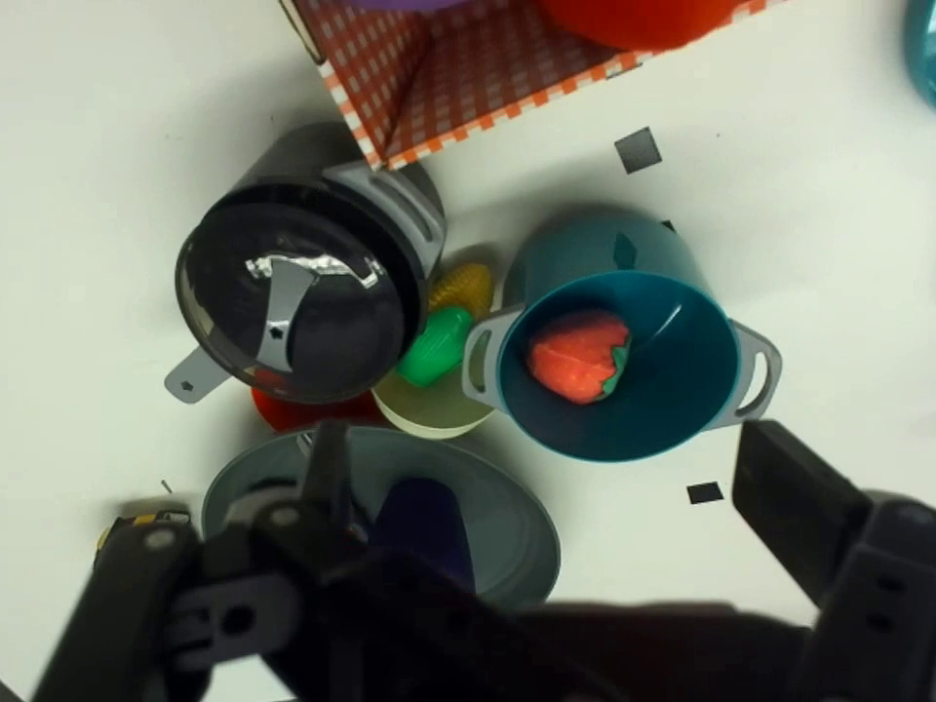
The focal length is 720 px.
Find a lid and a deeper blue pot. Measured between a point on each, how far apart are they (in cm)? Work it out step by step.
Lid: at (287, 293), depth ~ 31.4 cm
Deeper blue pot: at (607, 261), depth ~ 32.5 cm
Gap across the image ~ 14.5 cm
Depth gap = 32.5 - 31.4 = 1.1 cm
Distance = sqrt(gap across the image**2 + depth gap**2) = sqrt(14.5**2 + 1.1**2) = 14.5 cm
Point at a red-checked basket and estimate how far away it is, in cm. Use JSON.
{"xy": [434, 74], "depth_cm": 31.1}
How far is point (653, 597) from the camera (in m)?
0.556
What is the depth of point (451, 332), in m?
0.387
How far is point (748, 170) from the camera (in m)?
0.363
